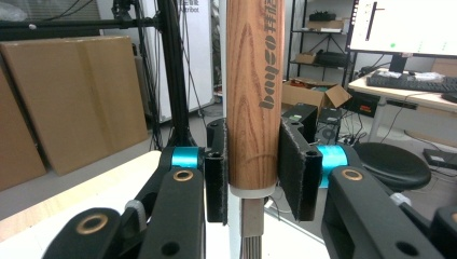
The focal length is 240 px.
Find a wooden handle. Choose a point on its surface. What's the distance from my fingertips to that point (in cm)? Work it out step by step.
Where the fingertips would meet: at (246, 142), depth ≈ 11.2 cm
Wooden handle: at (254, 15), depth ≈ 8.5 cm
Forward = object depth − fingertip depth = 8.5 − 11.2 = -2.7 cm
Right of the fingertips ≈ 0.1 cm
Down from the fingertips ≈ -4.8 cm
Straight-line distance = √(forward² + right² + down²) = √((-2.7)² + 0.1² + (-4.8)²) = 5.5 cm
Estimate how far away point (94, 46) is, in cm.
162.7
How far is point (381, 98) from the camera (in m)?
1.55
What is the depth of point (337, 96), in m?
2.33
